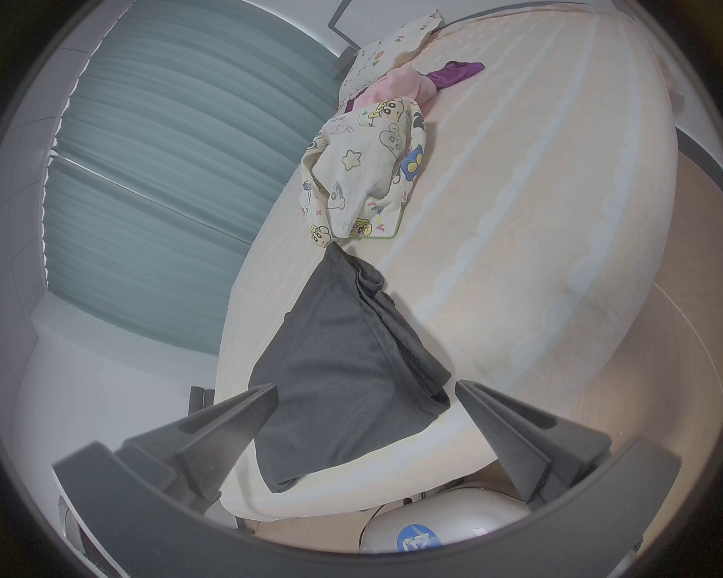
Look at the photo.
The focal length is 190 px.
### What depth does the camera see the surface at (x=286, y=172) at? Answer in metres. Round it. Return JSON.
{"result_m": 1.36}

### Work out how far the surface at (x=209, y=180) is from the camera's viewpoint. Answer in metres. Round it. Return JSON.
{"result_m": 1.14}

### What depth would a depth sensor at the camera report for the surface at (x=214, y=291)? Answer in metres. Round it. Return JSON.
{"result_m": 1.68}

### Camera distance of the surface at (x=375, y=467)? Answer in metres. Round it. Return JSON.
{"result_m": 0.13}

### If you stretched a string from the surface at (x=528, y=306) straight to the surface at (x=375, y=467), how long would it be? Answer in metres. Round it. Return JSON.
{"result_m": 0.17}

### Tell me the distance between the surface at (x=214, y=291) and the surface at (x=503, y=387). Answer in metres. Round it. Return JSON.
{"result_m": 2.22}

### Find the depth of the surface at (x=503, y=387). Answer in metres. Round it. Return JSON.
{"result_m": 0.09}

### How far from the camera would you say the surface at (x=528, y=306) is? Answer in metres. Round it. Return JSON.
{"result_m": 0.10}

